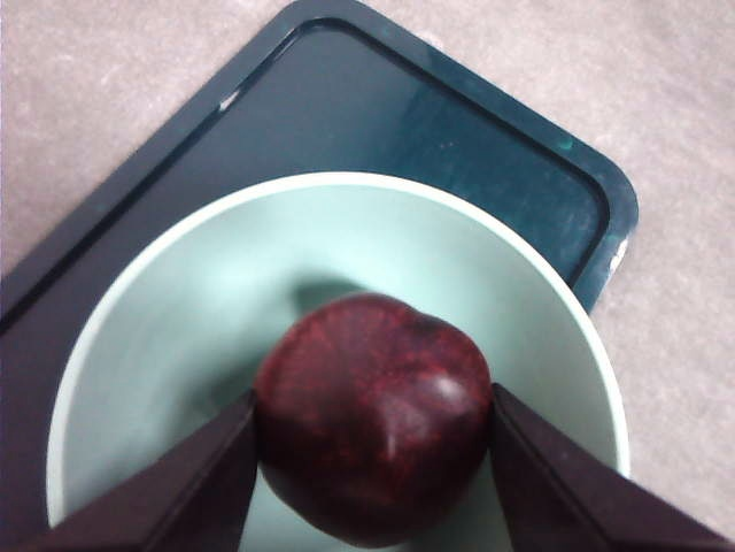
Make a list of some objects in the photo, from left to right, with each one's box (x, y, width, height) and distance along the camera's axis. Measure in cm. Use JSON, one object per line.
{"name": "dark green tray", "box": [0, 0, 637, 544], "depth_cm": 21.0}
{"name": "light green bowl", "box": [47, 172, 581, 380], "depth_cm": 14.0}

